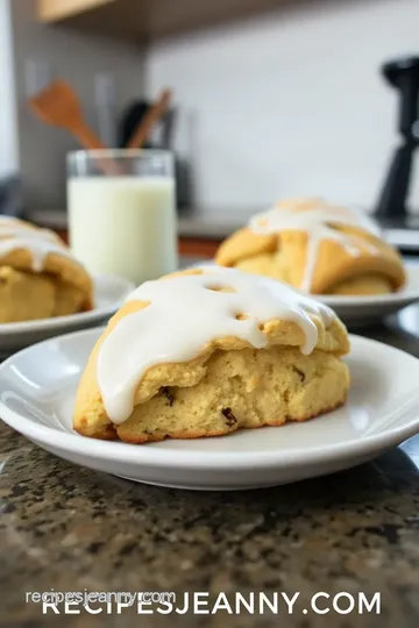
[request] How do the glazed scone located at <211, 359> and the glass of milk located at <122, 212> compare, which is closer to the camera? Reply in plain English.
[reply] The glazed scone sits closer.
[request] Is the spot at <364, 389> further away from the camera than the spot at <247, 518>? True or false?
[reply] True.
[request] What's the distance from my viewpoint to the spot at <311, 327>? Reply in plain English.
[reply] 16.5 inches, roughly.
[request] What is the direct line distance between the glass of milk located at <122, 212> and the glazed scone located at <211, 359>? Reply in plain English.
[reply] Straight line: 12.7 inches.
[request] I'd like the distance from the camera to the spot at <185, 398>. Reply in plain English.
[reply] Close to 16.1 inches.
